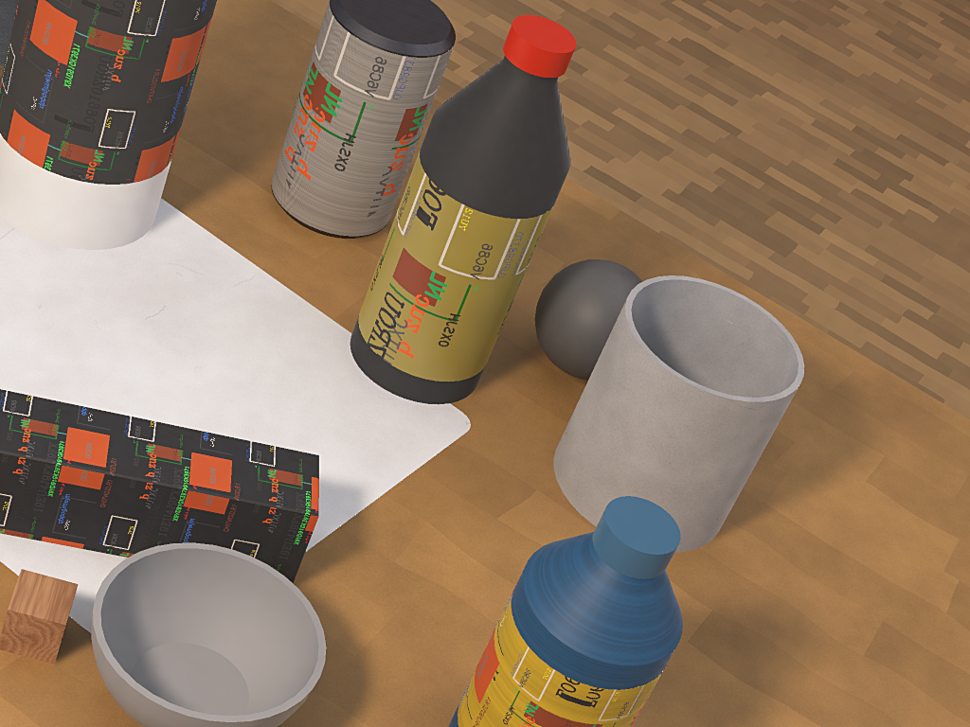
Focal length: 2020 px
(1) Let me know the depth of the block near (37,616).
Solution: Around 0.764 m.
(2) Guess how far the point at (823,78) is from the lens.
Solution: Approximately 3.233 m.
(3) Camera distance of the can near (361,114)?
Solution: It's about 1.008 m away.
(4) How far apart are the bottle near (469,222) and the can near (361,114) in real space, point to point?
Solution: approx 0.126 m
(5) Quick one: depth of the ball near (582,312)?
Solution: Its depth is about 0.994 m.
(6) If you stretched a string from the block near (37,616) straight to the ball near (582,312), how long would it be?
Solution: Somewhere around 0.339 m.
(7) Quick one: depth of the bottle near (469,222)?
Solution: Looks like 0.912 m.
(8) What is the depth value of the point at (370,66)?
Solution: About 0.992 m from the camera.
